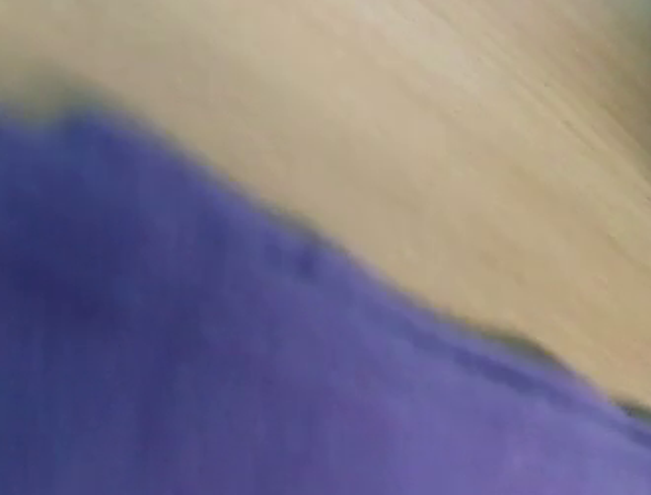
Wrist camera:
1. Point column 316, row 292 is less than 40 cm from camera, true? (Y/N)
Y
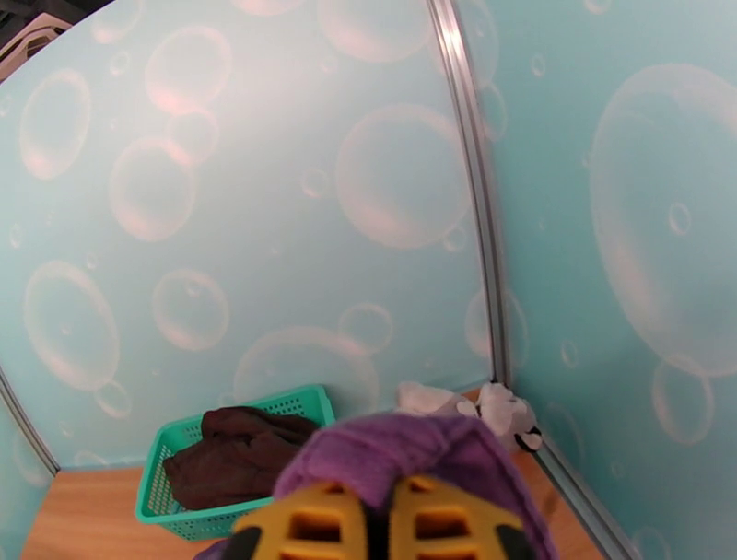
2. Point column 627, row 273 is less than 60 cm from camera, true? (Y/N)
Y
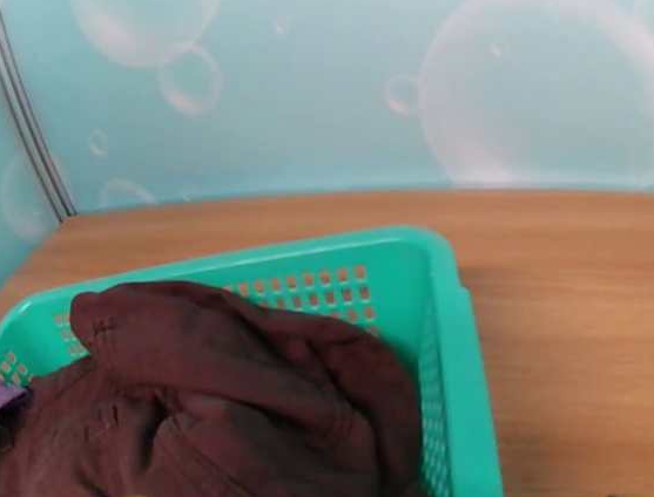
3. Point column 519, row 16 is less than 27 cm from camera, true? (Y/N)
N
